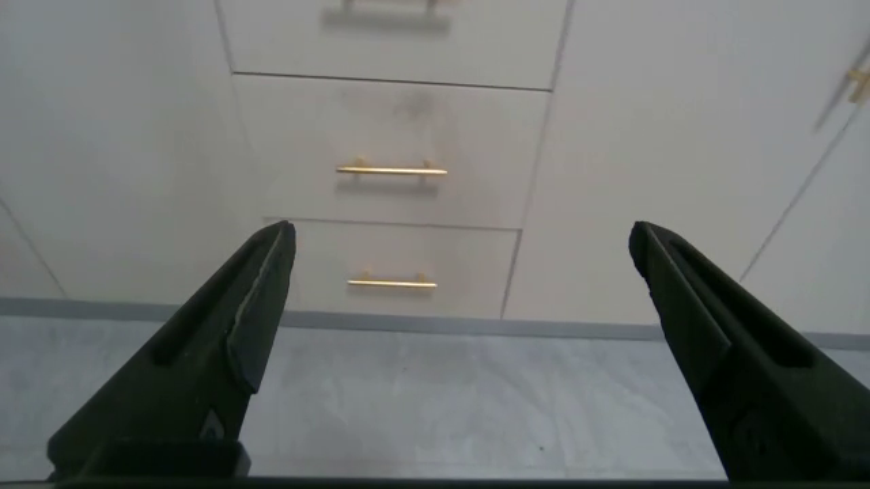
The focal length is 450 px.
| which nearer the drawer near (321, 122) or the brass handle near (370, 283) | drawer |
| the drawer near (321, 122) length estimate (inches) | 14.9 |
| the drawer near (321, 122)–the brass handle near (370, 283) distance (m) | 0.272 |
